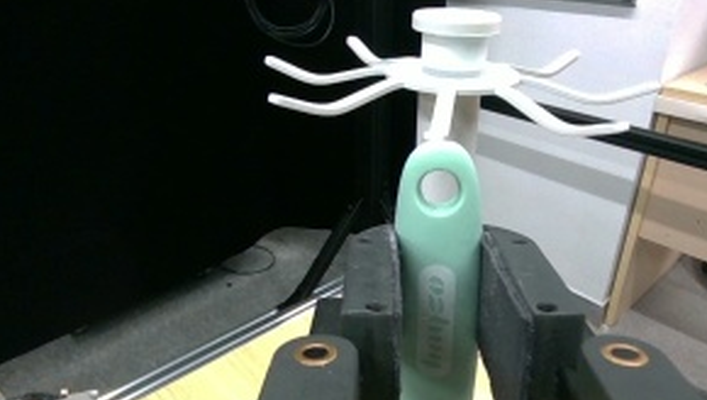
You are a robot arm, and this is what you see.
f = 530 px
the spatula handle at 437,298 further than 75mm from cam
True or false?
true
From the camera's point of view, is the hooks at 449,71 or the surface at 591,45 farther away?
surface at 591,45
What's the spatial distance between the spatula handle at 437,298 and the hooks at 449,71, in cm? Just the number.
7.1
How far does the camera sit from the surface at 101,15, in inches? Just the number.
48.2
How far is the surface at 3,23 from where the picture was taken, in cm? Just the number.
110.7
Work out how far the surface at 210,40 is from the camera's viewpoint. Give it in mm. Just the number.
1424
